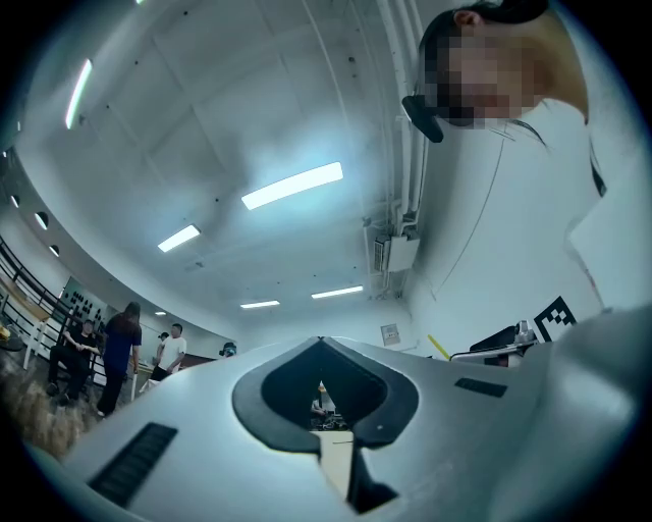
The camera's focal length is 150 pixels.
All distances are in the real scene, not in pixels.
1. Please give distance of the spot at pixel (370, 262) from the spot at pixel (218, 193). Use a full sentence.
A string stretched from the spot at pixel (370, 262) to the spot at pixel (218, 193) would measure 137.8 inches.
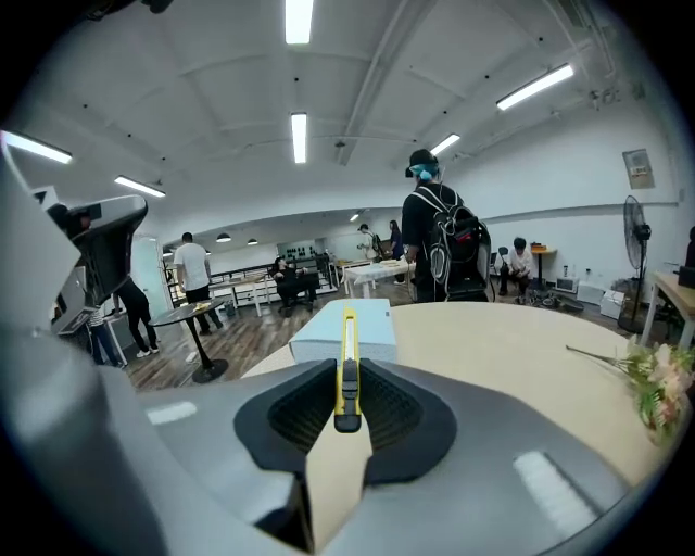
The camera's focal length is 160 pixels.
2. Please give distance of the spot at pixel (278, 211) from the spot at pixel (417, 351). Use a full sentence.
A string stretched from the spot at pixel (278, 211) to the spot at pixel (417, 351) would measure 165.8 inches.
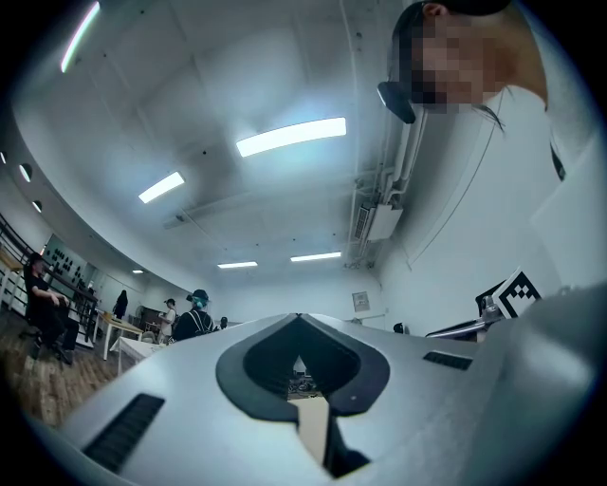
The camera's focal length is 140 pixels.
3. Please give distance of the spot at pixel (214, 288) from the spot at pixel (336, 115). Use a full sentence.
A string stretched from the spot at pixel (214, 288) to the spot at pixel (336, 115) would measure 248.8 inches.
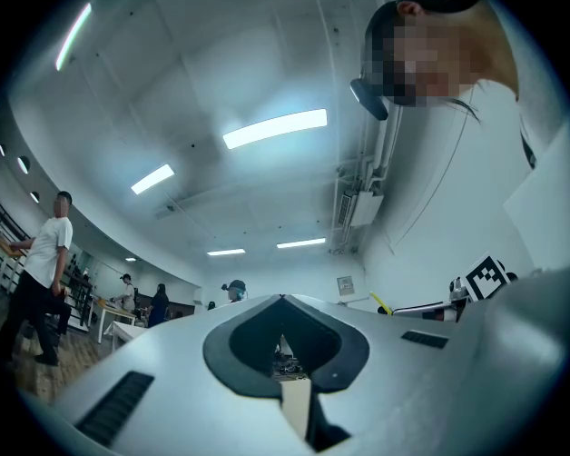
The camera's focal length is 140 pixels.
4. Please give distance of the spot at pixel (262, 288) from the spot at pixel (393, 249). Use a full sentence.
A string stretched from the spot at pixel (262, 288) to the spot at pixel (393, 249) would measure 155.7 inches.
